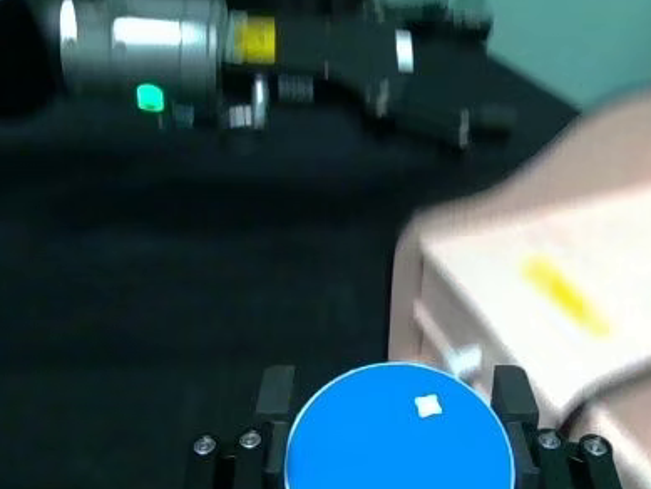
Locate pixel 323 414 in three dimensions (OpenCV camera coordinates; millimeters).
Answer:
(0, 36, 147)

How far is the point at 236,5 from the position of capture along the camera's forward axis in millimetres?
937

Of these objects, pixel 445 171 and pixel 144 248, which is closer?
pixel 144 248

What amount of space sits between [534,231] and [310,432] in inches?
7.31

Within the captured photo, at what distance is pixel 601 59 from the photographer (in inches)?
22.75

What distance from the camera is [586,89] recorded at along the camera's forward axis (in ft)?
1.989

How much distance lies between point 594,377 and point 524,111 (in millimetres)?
424

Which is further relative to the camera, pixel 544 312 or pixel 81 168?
pixel 81 168

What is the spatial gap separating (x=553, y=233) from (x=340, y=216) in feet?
0.610

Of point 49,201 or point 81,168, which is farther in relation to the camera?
point 81,168

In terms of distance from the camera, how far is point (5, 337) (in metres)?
0.363

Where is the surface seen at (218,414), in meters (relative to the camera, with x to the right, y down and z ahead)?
(-0.050, 0.079, 0.321)

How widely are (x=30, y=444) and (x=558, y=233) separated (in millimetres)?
255

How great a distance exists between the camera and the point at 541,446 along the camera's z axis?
0.141 metres

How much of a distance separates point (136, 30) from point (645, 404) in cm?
26.9

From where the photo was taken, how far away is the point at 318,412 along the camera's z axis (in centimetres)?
14.7

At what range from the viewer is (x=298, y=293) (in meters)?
0.391

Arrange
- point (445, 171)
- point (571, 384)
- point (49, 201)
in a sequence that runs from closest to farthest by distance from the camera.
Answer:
point (571, 384) → point (49, 201) → point (445, 171)

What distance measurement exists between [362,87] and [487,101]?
13.49 inches

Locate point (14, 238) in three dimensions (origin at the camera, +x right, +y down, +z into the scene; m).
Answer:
(-0.200, -0.005, 0.436)

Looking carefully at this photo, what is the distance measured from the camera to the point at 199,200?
47.3 cm

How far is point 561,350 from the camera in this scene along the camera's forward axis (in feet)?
0.779

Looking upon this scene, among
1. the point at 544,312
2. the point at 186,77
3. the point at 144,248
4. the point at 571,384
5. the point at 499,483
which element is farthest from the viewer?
the point at 144,248
